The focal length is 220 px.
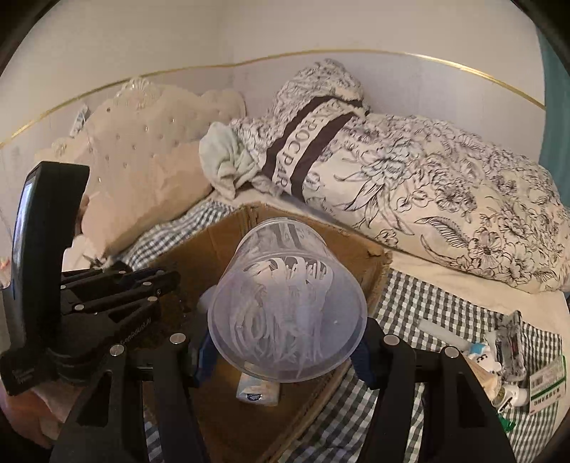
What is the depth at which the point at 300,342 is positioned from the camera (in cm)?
7.6

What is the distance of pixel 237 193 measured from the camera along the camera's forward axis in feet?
2.365

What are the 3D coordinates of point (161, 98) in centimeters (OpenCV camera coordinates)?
(-76.3, -87.0, 99.1)

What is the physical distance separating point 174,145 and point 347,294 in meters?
1.436

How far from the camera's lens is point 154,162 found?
65.2 centimetres

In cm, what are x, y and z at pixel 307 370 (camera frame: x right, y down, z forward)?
(0.9, 5.2, 7.7)

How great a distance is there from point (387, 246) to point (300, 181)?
0.251 metres

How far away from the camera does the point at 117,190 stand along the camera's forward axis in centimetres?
51.9

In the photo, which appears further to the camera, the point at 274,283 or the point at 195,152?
the point at 195,152

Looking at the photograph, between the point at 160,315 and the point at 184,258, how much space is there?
15.3 centimetres

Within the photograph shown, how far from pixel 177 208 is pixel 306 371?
620 mm

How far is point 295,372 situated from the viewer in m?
0.077

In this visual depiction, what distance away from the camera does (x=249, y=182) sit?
757 millimetres

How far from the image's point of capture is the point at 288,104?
673 mm

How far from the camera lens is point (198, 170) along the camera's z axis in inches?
26.03

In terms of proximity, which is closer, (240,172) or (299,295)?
(299,295)

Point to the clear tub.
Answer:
(287, 306)

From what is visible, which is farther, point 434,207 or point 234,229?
point 434,207
